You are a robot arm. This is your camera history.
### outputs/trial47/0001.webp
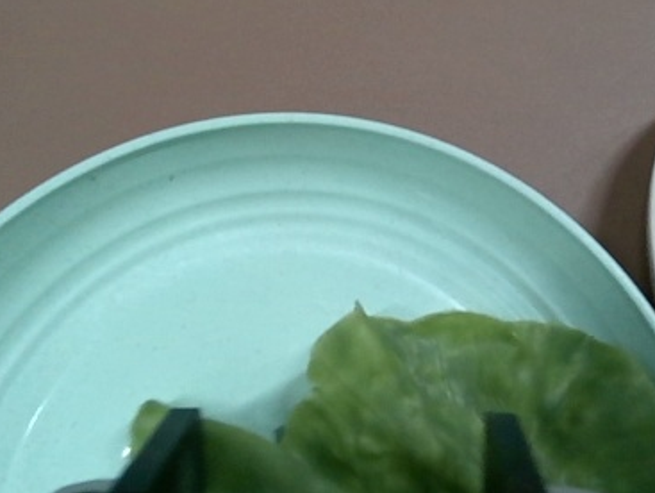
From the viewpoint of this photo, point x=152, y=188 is seven inches away.
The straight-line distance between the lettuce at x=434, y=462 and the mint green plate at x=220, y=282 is three inches.
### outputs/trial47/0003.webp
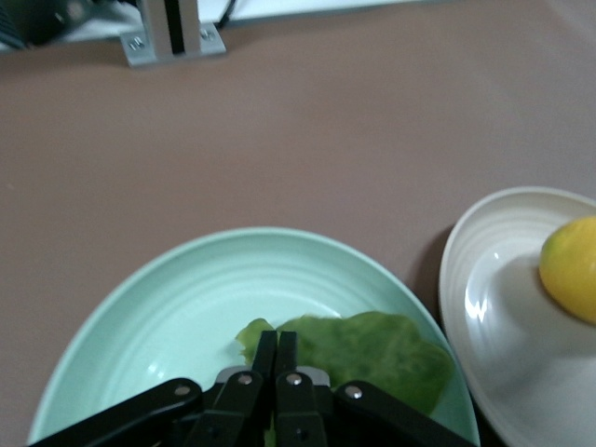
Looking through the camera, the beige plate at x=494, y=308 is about nine inches away.
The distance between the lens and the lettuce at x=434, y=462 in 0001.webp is six inches.
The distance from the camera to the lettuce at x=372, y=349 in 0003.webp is seven inches.
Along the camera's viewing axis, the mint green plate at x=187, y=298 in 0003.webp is eight inches out.
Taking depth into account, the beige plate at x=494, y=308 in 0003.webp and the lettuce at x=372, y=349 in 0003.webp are four inches apart.
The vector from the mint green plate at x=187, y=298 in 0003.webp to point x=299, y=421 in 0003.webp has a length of five inches.
